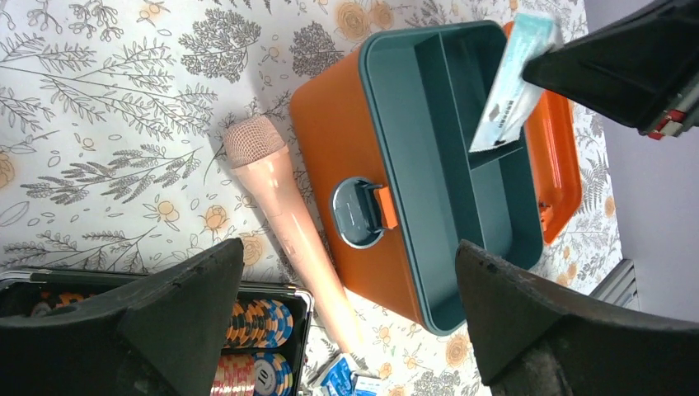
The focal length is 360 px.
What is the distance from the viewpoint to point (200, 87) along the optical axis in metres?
0.287

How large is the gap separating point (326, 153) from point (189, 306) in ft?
0.670

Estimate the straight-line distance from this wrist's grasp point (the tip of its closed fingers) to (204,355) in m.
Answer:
0.066

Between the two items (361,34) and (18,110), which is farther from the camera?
(361,34)

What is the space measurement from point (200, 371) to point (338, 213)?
0.139 metres

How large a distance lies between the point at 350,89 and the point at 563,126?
0.328 m

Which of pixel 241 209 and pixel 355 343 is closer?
pixel 241 209

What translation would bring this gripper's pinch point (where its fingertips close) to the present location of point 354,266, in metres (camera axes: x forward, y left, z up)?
(0.161, -0.005, -0.038)

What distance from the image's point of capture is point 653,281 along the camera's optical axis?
728 millimetres

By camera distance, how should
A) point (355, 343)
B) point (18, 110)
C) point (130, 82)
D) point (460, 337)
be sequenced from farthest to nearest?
point (460, 337) → point (355, 343) → point (130, 82) → point (18, 110)

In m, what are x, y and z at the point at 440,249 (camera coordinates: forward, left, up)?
(0.288, -0.072, -0.039)

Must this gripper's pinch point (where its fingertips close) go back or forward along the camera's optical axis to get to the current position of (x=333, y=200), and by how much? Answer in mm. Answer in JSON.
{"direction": "forward", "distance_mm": 83}

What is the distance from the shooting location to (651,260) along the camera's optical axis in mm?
715

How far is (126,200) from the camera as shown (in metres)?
0.261

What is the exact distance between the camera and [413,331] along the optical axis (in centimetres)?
41.7

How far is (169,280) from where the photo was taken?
0.095 metres

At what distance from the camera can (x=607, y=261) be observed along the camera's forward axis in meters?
0.683

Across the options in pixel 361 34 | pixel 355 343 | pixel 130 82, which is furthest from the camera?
pixel 361 34

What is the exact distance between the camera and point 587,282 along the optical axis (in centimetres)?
64.2

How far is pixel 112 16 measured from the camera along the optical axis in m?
0.254

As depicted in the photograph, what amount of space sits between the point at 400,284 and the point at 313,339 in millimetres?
137

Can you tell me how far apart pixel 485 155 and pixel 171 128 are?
0.260m

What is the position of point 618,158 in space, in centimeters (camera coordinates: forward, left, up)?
(67.6, -51.6, 8.3)

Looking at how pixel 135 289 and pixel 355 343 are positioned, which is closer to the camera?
pixel 135 289

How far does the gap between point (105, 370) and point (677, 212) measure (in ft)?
2.857

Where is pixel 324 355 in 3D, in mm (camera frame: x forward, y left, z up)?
(353, 27, -154)

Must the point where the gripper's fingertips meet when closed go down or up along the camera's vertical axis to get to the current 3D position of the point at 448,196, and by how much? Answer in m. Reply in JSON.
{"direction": "up", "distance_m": 0.023}
